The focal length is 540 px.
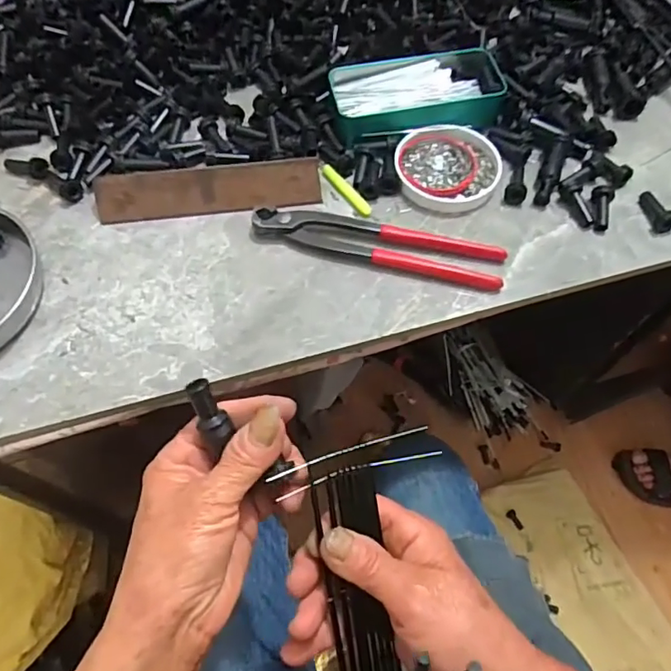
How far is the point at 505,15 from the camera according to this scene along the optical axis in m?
0.596

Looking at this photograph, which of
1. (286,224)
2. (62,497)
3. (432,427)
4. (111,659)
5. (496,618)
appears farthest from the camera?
(432,427)

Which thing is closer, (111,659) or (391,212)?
(111,659)

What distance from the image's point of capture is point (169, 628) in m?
0.241

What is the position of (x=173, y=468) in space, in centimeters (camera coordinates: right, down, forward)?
(-8.5, 7.0, 28.2)

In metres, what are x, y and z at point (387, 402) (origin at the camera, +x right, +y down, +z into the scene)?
(0.119, 0.155, 1.236)

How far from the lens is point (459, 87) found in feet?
1.654

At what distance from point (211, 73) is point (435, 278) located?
1.006 ft

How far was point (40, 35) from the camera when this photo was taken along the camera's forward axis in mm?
527

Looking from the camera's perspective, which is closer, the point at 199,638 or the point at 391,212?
the point at 199,638

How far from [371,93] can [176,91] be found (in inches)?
7.27

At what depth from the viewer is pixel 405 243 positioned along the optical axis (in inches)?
16.91

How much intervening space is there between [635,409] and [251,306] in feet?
3.549

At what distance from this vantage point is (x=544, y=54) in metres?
0.525

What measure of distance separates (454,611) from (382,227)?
0.920 ft

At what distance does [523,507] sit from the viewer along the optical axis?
1.100 m

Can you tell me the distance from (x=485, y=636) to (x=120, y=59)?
0.553 meters

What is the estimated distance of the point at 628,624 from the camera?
1010mm

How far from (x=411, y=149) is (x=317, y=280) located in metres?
0.160

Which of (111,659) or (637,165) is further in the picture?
(637,165)

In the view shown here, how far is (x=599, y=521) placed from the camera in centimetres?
108.9

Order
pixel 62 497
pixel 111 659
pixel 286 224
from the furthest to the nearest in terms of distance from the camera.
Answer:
pixel 62 497 → pixel 286 224 → pixel 111 659

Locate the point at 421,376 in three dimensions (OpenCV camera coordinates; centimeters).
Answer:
(19.7, 9.4, 123.6)
